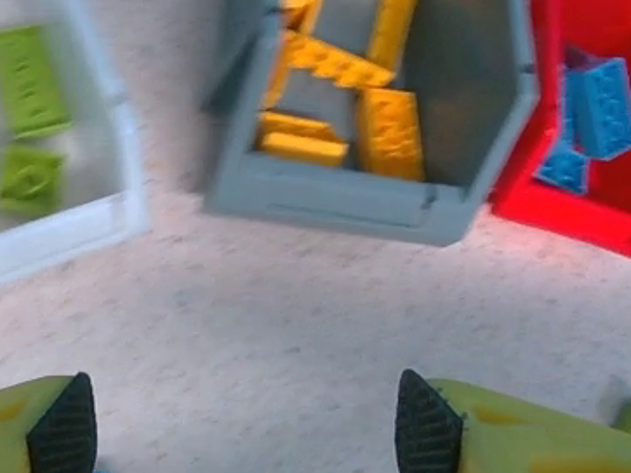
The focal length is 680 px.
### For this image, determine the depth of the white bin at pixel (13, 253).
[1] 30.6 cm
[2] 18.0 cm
1

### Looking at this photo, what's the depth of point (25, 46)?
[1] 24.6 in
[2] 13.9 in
2

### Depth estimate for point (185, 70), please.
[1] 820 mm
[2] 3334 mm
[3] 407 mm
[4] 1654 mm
3

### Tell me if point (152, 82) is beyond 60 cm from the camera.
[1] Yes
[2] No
2

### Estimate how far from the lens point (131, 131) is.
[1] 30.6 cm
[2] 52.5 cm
1

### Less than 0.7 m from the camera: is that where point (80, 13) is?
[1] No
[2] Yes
2

